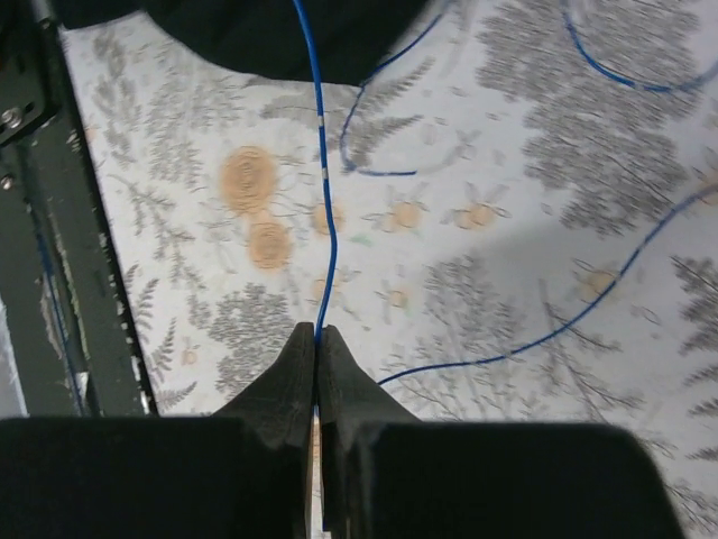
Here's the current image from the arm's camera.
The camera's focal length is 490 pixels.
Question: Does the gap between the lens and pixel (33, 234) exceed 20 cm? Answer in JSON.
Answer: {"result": true}

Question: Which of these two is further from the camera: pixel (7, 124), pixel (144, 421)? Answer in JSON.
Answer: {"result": "pixel (7, 124)"}

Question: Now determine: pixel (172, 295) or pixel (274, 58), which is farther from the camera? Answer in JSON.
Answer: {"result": "pixel (172, 295)"}

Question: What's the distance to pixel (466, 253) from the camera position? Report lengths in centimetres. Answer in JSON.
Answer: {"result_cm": 24.1}

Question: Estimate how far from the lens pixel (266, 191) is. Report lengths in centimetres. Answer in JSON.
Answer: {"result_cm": 27.8}

